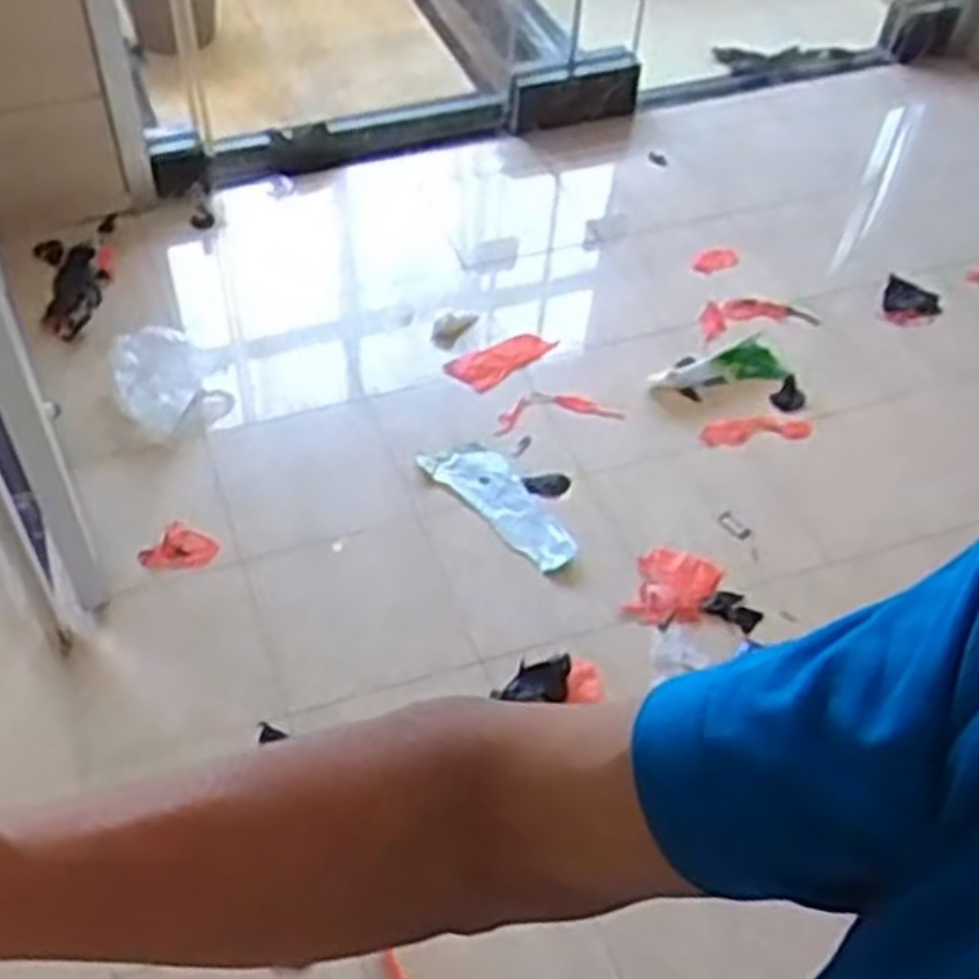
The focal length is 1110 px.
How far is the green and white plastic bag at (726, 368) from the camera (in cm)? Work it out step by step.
Edges: (648, 384), (777, 357)
Physical span ≈ 20.9 cm
Span in the image = √((777 - 648)² + (384 - 357)²) = 132 px
Depth = focal length × physical span / span in the image = 1110 × 20.9 / 132 = 175.8 cm
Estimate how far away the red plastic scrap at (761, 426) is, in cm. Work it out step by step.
Edges: (700, 436), (811, 423)
Physical span ≈ 16.9 cm
Span in the image = √((811 - 700)² + (436 - 423)²) = 112 px
Depth = focal length × physical span / span in the image = 1110 × 16.9 / 112 = 167.5 cm
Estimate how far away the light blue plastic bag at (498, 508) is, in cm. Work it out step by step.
Edges: (440, 452), (571, 564)
Physical span ≈ 27.5 cm
Span in the image = √((571 - 440)² + (564 - 452)²) = 172 px
Depth = focal length × physical span / span in the image = 1110 × 27.5 / 172 = 177.5 cm
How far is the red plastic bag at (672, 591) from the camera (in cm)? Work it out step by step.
Edges: (638, 561), (718, 589)
Physical span ≈ 12.5 cm
Span in the image = √((718 - 638)² + (589 - 561)²) = 85 px
Depth = focal length × physical span / span in the image = 1110 × 12.5 / 85 = 163.2 cm
